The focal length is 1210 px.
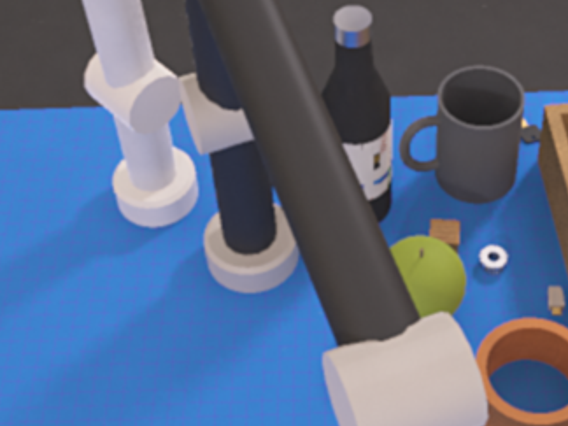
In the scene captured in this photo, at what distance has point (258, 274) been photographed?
40.78 inches

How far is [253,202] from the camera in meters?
0.99

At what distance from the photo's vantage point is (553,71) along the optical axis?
91.81 inches

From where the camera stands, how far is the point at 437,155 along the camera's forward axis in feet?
3.60

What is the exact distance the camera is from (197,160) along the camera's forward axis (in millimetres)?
1159

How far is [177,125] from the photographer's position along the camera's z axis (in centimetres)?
118.9

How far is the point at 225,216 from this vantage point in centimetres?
101.1

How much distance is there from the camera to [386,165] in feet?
3.43
